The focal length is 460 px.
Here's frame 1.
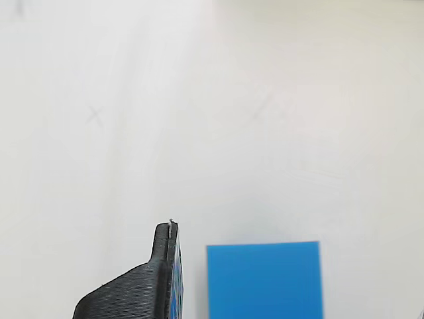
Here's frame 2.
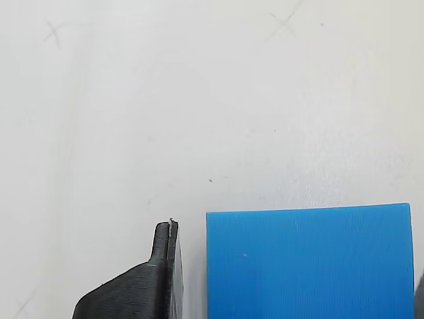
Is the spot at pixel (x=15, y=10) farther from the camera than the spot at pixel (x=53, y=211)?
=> Yes.
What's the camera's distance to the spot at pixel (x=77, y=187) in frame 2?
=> 0.153m.
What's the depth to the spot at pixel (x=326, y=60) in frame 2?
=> 0.165m.
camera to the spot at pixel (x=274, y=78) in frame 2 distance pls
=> 0.164m.
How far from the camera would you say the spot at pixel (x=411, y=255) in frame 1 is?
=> 0.245m.
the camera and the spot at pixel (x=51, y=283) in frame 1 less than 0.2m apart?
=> No.
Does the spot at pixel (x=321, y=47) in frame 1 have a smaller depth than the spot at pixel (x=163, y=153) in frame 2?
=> No.
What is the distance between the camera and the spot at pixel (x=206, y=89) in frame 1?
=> 0.281m.
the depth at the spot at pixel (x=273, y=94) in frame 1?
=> 0.279m.
